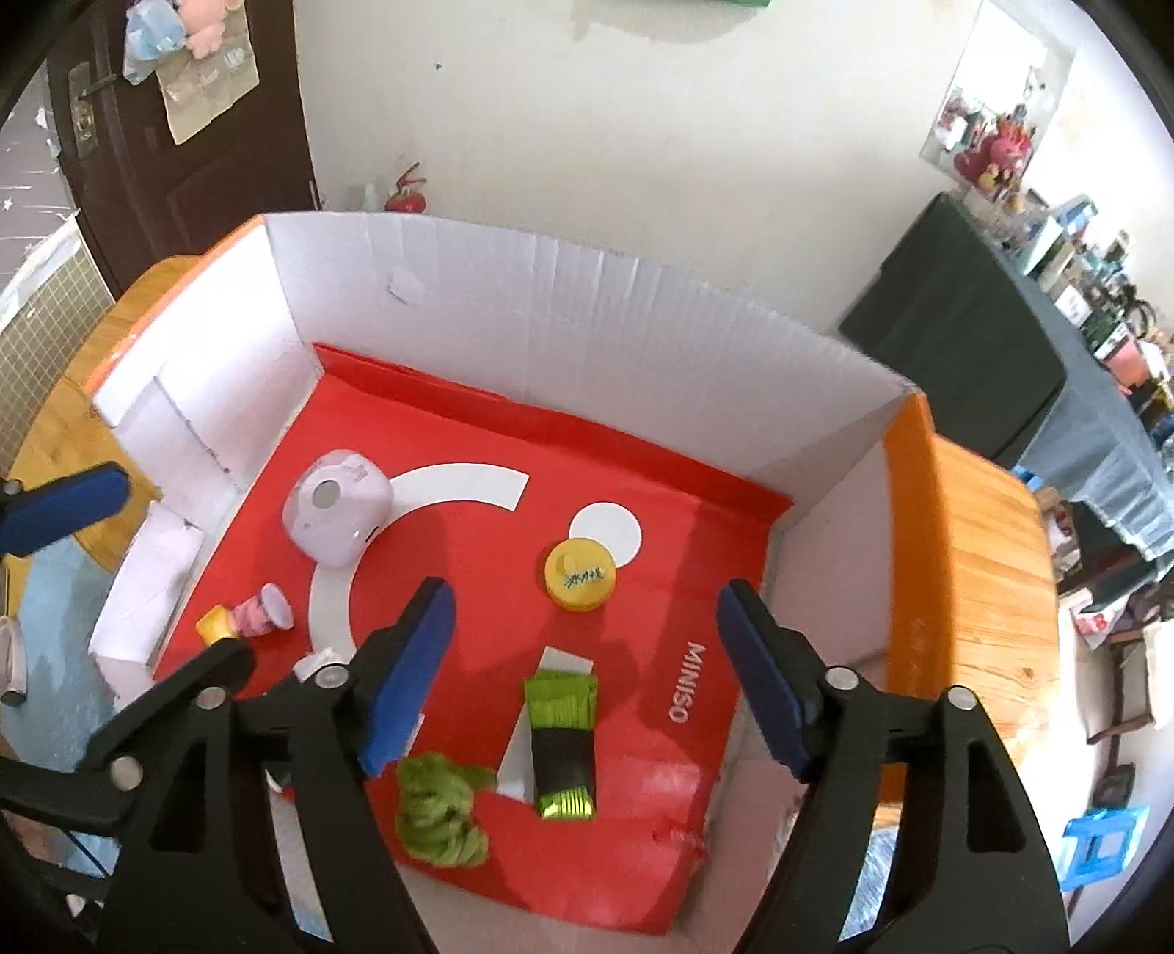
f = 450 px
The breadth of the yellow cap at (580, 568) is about 2.8 cm.
